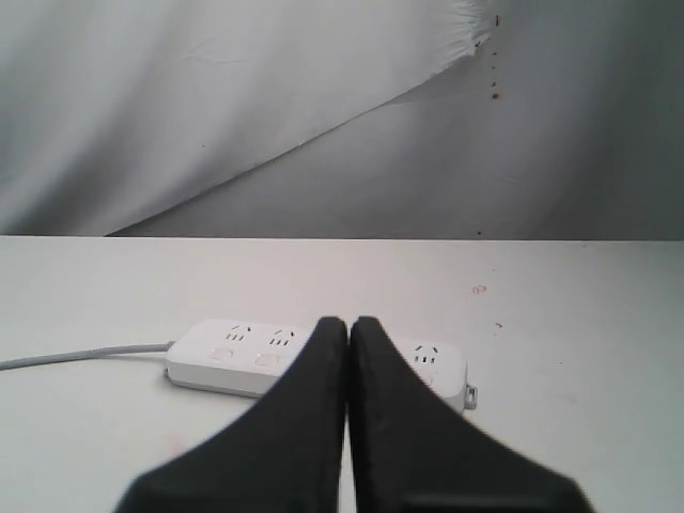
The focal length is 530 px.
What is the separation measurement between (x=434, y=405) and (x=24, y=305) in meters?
0.640

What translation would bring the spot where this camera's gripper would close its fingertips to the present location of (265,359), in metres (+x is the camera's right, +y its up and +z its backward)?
(-0.064, -0.068, -0.311)

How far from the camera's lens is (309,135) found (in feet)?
2.990

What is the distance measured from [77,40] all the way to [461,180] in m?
0.688

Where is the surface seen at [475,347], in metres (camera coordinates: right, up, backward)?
(0.120, -0.101, -0.474)

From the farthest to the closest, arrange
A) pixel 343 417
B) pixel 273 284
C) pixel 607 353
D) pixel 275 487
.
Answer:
pixel 273 284
pixel 607 353
pixel 343 417
pixel 275 487

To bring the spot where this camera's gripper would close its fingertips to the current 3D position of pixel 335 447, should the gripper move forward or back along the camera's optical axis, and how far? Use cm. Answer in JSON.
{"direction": "back", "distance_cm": 5.2}

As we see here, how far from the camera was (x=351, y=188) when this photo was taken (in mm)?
949

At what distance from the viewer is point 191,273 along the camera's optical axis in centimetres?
64.5

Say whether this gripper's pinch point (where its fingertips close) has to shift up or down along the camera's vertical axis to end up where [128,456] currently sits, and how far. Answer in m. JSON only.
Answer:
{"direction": "down", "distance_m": 0.125}

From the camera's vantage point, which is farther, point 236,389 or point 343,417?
point 236,389

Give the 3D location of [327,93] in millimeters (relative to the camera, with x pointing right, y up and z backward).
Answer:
(-23, 235, -875)

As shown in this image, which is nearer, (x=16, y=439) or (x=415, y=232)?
(x=16, y=439)

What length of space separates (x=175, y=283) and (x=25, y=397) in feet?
0.667

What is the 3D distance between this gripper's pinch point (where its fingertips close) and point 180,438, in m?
0.321

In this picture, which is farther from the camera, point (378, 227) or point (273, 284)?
point (378, 227)

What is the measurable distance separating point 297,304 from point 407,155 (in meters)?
0.436

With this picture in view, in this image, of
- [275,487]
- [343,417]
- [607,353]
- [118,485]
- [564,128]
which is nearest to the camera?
[275,487]

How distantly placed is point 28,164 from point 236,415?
83.0 centimetres

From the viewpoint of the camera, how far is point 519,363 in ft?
1.476

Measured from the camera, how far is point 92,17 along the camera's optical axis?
0.869 meters

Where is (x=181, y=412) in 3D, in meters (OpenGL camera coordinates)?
(-0.127, -0.140, -0.419)

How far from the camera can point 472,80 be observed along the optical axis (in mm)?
839

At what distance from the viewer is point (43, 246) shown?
75.5 centimetres

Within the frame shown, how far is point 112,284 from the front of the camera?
0.631 metres

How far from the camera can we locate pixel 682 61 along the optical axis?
2.562ft

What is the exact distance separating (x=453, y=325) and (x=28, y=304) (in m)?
0.470
